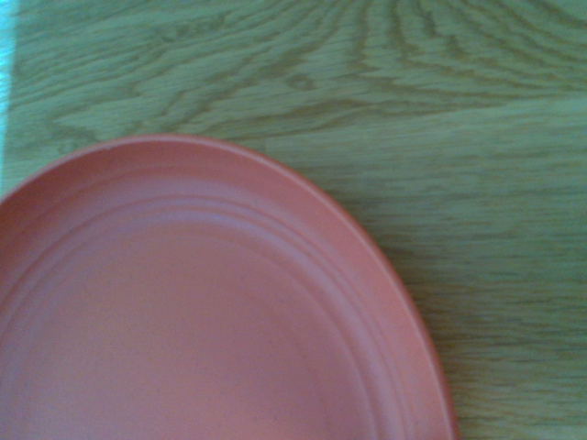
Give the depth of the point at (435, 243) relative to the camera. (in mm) around 192 millimeters
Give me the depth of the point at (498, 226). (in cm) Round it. around 19 centimeters
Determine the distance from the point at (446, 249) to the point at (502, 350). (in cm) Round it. around 4 centimeters
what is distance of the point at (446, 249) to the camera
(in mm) around 190 millimeters
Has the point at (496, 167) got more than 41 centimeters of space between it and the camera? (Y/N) N
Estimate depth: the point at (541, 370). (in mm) around 173 millimeters
